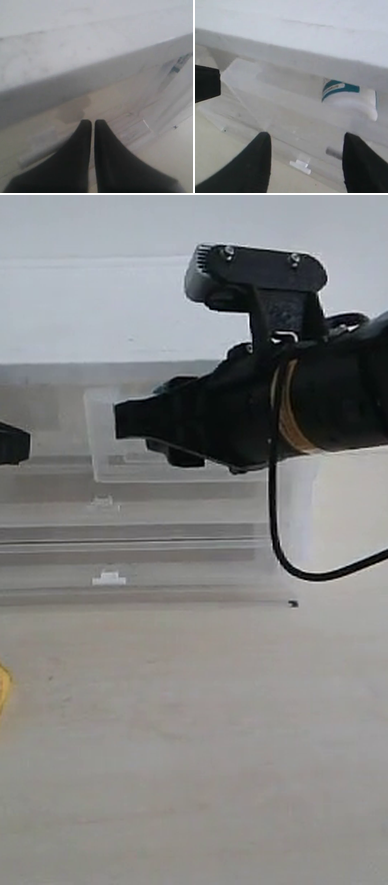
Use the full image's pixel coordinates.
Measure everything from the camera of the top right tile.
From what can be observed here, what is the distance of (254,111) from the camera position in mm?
260

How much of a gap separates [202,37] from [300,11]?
2.90 inches

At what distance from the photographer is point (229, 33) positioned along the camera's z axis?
0.470ft

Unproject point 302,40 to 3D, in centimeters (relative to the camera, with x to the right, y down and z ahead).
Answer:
(0.6, -2.9, 11.9)

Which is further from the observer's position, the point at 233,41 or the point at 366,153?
the point at 233,41

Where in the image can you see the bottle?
(349, 97)

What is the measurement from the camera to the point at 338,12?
0.123 m

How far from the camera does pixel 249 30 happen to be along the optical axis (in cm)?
13.9

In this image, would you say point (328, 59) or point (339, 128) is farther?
point (339, 128)

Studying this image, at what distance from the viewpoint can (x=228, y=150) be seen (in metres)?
0.397

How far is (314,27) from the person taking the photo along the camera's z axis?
0.122 m

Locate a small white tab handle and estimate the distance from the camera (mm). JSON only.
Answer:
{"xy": [300, 165], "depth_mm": 310}

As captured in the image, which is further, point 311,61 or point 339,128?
point 339,128

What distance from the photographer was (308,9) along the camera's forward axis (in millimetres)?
133

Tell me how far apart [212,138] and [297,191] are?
190 mm

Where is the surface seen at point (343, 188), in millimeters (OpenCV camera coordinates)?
(67, 119, 301)

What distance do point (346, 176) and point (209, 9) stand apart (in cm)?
14.4

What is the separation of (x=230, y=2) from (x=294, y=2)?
0.052 m

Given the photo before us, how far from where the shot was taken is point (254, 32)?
0.447 feet
